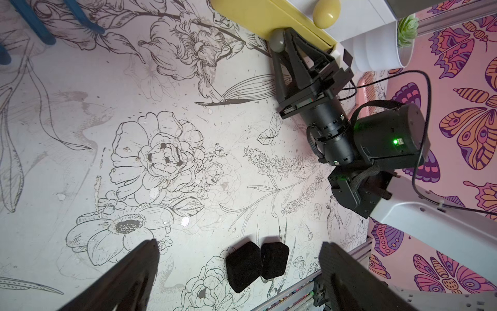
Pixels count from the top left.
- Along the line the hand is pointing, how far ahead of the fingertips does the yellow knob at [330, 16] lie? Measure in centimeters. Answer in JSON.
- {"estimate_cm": 17.2}
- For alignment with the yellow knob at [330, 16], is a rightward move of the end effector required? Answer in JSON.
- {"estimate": true}
